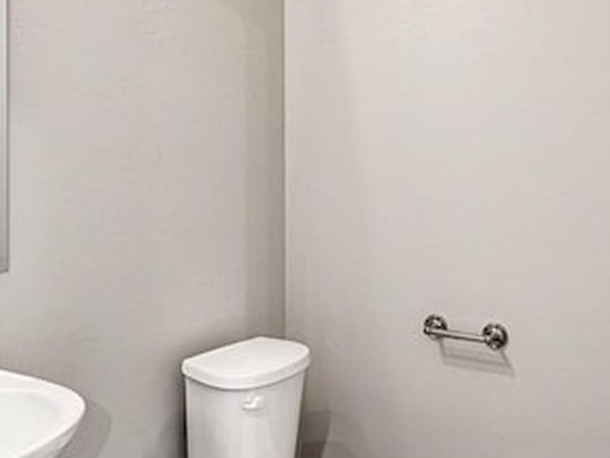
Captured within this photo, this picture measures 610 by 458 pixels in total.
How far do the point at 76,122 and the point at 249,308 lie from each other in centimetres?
79

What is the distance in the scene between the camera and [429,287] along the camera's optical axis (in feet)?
5.92

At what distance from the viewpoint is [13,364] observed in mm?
1268

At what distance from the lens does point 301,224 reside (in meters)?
2.03

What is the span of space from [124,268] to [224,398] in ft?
1.30

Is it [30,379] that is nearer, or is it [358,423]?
[30,379]

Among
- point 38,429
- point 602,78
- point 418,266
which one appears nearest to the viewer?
point 38,429

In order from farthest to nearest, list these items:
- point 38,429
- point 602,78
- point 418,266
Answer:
point 418,266
point 602,78
point 38,429

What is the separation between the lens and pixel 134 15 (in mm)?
1496

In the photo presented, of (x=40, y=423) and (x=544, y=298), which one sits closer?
(x=40, y=423)

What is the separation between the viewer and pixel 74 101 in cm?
137

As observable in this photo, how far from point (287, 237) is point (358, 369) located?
47 centimetres

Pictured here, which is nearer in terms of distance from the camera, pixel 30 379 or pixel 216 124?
pixel 30 379

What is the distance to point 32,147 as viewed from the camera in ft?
4.24

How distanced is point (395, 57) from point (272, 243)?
2.23ft

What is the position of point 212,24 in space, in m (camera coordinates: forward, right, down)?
(1.72, -0.26, -0.57)

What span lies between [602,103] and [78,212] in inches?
49.8

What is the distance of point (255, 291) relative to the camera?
1.93 m

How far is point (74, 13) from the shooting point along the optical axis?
53.6 inches

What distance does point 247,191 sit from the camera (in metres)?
1.88

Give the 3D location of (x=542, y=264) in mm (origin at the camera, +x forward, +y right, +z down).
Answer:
(1631, 606, 89)

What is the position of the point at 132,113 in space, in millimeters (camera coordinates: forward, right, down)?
(1505, -417, -279)

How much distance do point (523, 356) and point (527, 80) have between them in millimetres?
715
